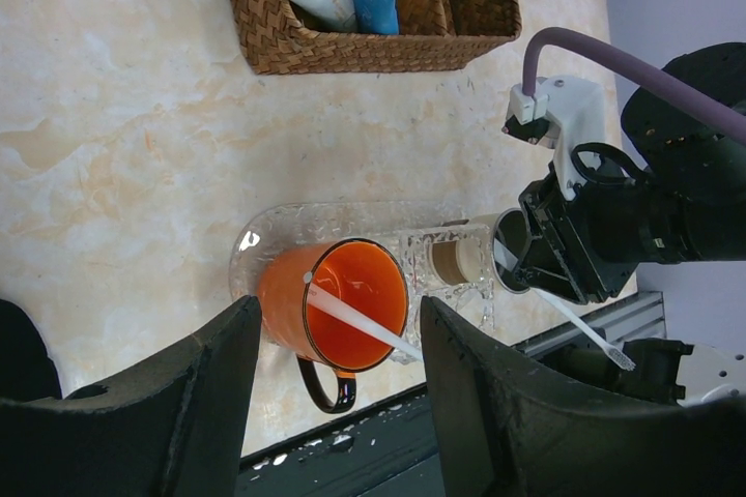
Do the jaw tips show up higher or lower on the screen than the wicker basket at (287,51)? Lower.
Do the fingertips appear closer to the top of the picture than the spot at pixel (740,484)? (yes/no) Yes.
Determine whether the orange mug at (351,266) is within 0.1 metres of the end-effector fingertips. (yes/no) No.
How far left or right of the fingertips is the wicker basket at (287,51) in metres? Left by 0.04 metres.
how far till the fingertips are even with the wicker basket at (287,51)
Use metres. 0.24 metres.
